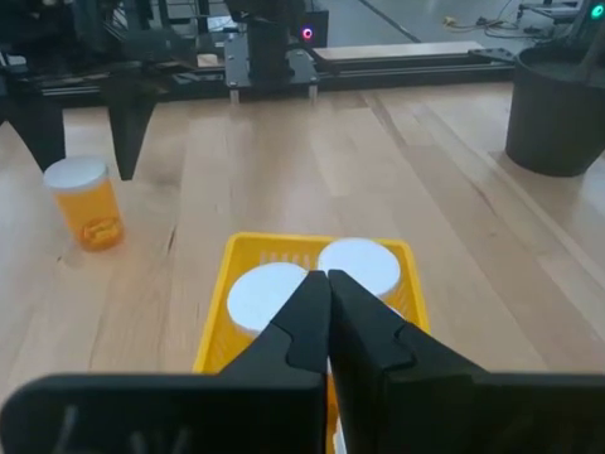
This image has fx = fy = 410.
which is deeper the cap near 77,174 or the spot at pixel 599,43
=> The spot at pixel 599,43
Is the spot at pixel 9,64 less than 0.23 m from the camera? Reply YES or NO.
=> NO
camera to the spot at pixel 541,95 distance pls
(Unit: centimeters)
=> 38.0 cm
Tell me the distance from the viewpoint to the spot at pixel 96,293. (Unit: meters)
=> 0.291 m
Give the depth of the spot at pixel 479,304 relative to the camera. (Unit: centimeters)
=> 29.2 cm
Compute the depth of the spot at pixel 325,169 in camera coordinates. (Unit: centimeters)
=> 42.6 cm
